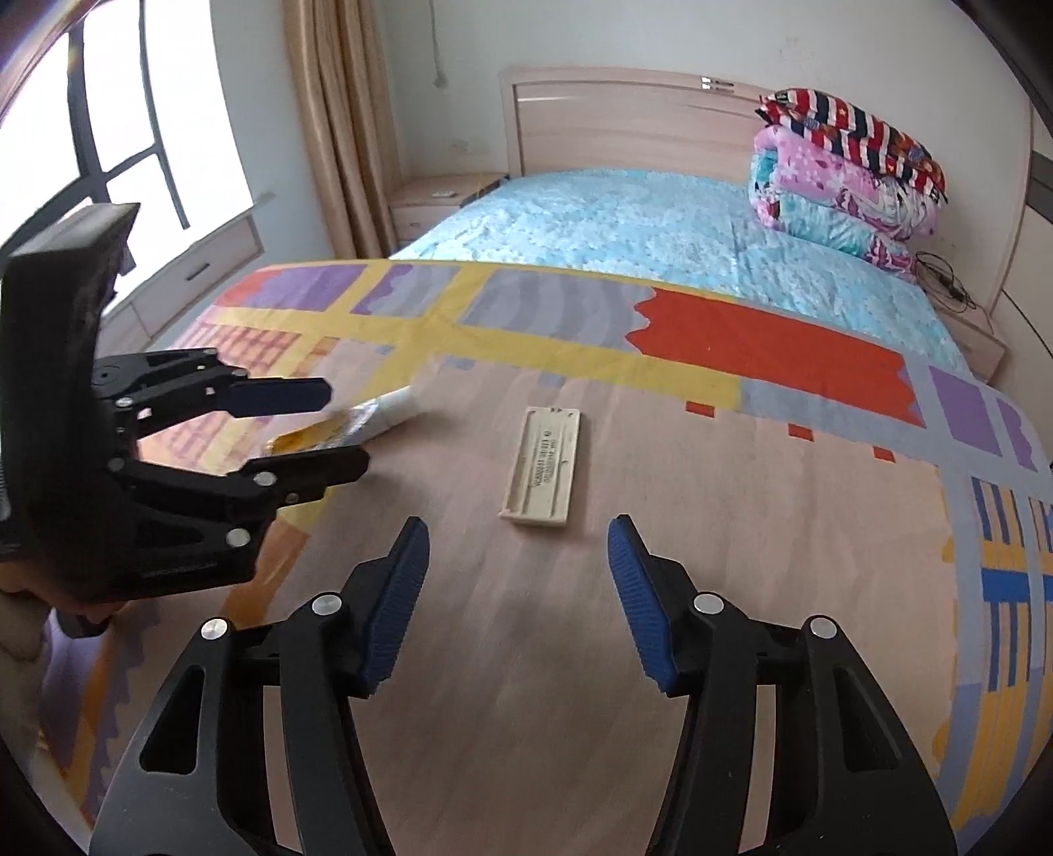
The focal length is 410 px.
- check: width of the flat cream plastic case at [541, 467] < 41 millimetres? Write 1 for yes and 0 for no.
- 1
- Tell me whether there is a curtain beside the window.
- Yes, there is.
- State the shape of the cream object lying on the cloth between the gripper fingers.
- It is a flat, elongated rectangle.
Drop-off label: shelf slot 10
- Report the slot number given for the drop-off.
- The drop-off is shelf slot 10.
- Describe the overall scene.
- A gripper with blue-padded fingers faces a surface covered by a colourful patterned cloth, with a small cream plastic item in the middle and a second gripper on the left near a tube-like object. Behind it is a bedroom with a bed in light blue bedding, folded bedding stacked on top, and a window with a tan curtain.
